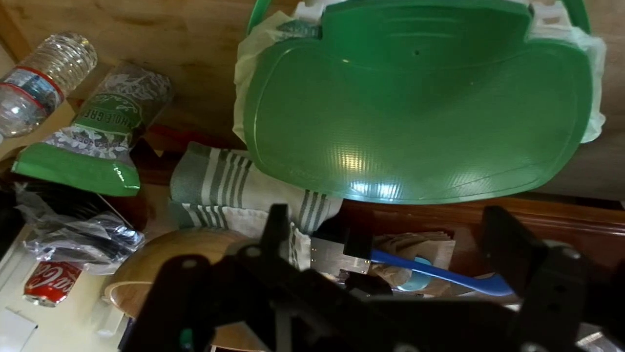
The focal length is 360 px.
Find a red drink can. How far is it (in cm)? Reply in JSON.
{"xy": [52, 281], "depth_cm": 60.4}
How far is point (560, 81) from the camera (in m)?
0.220
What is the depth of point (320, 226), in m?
0.508
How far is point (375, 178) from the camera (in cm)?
29.4
